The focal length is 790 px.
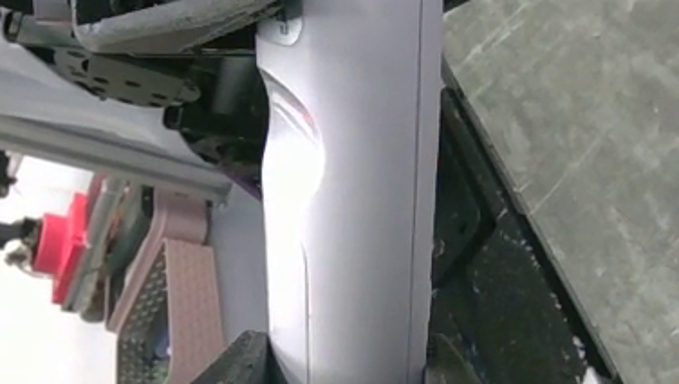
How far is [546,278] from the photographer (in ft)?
1.206

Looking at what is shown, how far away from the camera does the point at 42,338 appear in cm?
317.8

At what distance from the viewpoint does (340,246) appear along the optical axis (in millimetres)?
124

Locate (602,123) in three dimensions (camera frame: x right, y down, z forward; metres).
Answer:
(0.123, -0.032, 0.362)

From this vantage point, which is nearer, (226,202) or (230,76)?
(230,76)

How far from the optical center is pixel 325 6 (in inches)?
4.58

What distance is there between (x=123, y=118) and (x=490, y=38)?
21.3 cm

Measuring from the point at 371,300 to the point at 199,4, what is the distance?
54 millimetres

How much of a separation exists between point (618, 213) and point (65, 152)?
51.1cm

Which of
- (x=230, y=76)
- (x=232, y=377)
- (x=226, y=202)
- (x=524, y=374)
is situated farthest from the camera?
(x=226, y=202)

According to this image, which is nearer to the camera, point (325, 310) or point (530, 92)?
point (325, 310)

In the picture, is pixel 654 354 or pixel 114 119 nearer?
pixel 654 354

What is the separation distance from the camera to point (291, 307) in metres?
0.131

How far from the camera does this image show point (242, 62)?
1.332 feet

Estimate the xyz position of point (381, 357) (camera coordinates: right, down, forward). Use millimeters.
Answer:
(7, 28, 129)

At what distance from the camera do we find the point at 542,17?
42.4 centimetres

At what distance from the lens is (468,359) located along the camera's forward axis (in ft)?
1.299

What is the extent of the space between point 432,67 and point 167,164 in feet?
2.185

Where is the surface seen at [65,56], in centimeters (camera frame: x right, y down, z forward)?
(-10.9, -5.3, 32.1)

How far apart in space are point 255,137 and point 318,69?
285 mm

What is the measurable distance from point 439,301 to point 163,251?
442 millimetres

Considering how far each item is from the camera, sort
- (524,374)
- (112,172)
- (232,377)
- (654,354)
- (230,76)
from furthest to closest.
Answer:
1. (112,172)
2. (230,76)
3. (524,374)
4. (654,354)
5. (232,377)

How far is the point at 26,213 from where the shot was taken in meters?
1.464
